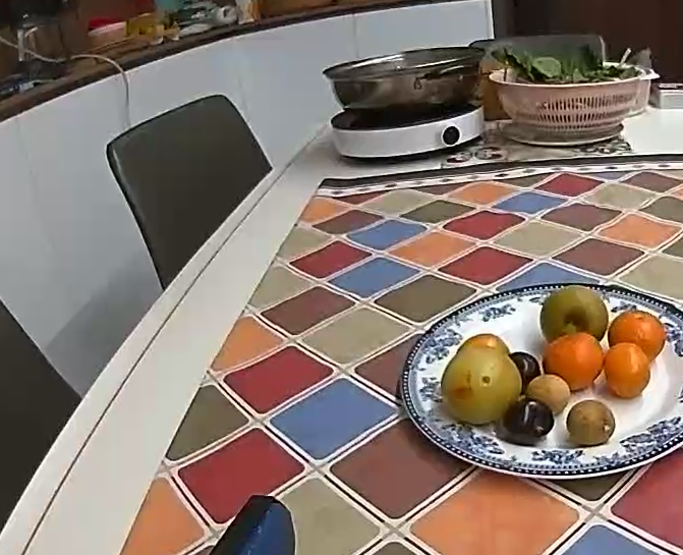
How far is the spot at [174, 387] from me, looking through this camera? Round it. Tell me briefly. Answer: Looks like 49 cm.
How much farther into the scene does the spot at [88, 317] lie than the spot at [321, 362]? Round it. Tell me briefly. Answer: 75 cm.
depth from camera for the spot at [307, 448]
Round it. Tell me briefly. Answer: Maybe 39 cm.
